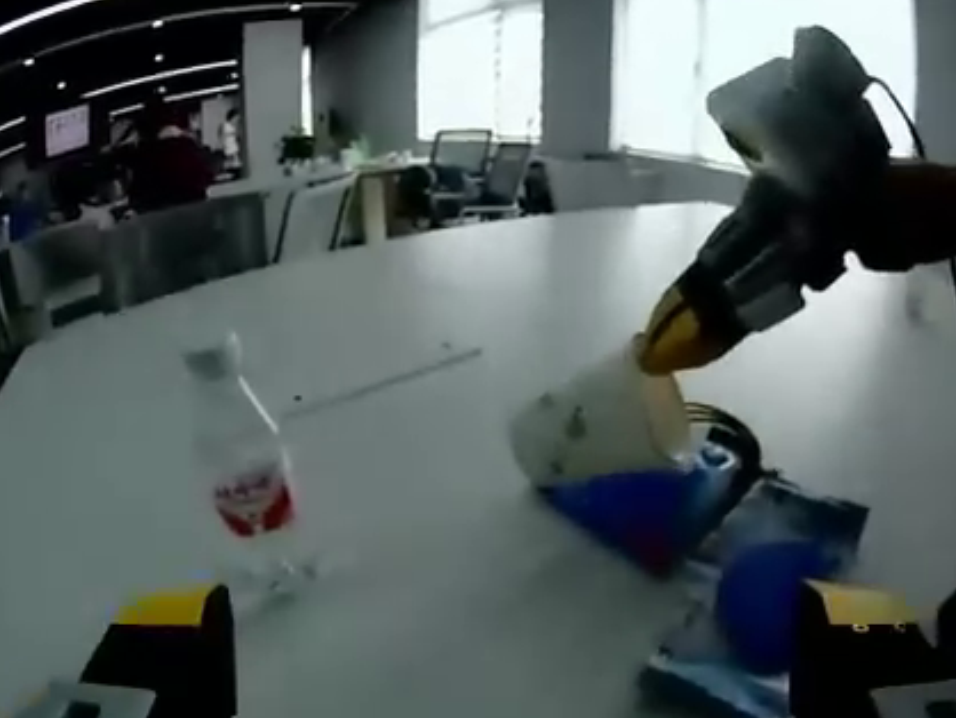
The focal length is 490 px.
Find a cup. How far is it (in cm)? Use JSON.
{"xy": [611, 421], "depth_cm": 23.6}
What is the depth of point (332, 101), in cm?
509.3
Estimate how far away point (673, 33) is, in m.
2.358
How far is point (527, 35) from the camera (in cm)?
310.2
